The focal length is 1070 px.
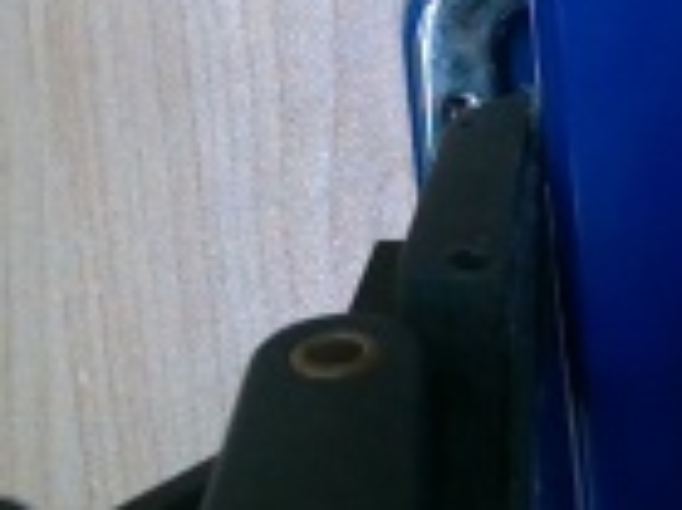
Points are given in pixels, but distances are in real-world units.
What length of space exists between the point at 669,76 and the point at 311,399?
0.033 metres

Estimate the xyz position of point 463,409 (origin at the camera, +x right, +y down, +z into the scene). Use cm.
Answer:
(0.8, 1.0, 7.1)

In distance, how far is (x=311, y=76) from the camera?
0.468ft

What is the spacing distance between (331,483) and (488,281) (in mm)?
17

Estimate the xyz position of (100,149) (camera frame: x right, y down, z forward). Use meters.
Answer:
(-0.031, -0.014, 0.149)

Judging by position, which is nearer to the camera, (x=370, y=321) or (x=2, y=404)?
(x=370, y=321)

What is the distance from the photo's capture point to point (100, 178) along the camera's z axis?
0.149m

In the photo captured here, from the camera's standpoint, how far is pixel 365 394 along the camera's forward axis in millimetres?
65

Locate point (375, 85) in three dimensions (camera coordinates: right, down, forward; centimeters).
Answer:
(0.5, -2.2, 14.1)

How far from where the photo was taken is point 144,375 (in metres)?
0.152

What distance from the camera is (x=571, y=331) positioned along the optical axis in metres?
0.078

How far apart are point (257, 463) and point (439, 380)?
0.014m

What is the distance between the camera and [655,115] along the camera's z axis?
0.073m

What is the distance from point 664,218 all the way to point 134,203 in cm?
9.0

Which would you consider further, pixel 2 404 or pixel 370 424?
pixel 2 404

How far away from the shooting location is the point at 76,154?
0.150m

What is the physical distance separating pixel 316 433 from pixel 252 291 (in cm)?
8.5

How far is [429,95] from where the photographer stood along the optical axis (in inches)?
4.45

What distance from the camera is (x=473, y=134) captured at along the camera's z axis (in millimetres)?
88
